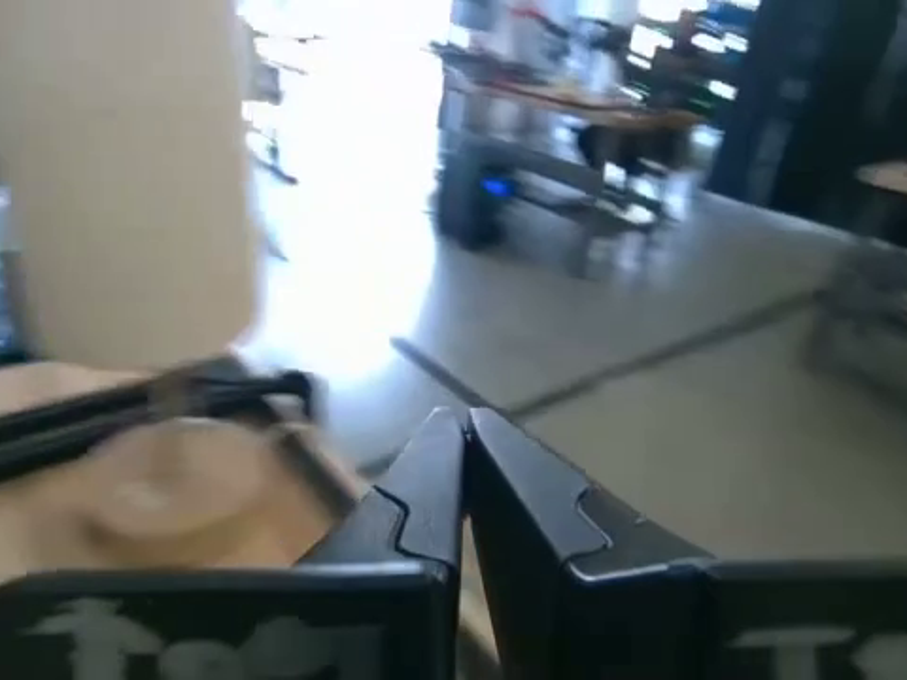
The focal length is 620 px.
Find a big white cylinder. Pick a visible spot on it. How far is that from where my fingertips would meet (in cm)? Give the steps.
Where the fingertips would meet: at (476, 438), depth ≈ 10.9 cm
Big white cylinder: at (110, 72), depth ≈ 29.5 cm
Ahead = object depth - fingertip depth = 29.5 - 10.9 = 18.6 cm
Right of the fingertips ≈ -15.9 cm
Down from the fingertips ≈ -14.5 cm
Distance = sqrt(ahead^2 + right^2 + down^2) = sqrt(18.6^2 + (-15.9)^2 + (-14.5)^2) = 28.4 cm
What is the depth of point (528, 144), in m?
3.57
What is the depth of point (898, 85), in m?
3.77
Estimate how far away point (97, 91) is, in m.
0.30
